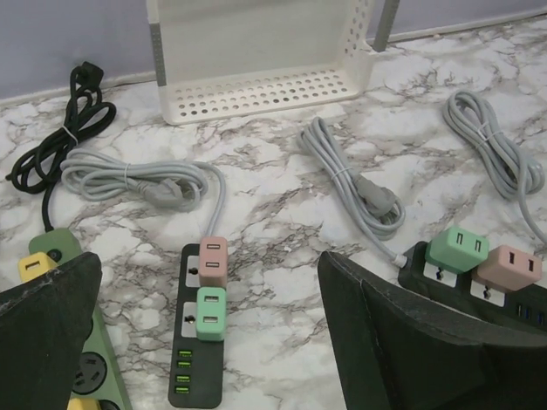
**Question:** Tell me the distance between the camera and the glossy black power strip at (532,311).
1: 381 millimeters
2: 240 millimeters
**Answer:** 1

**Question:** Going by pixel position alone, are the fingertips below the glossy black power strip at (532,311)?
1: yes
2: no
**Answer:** 2

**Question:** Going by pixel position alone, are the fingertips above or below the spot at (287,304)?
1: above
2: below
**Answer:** 1

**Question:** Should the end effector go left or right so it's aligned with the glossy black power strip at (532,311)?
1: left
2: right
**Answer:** 2

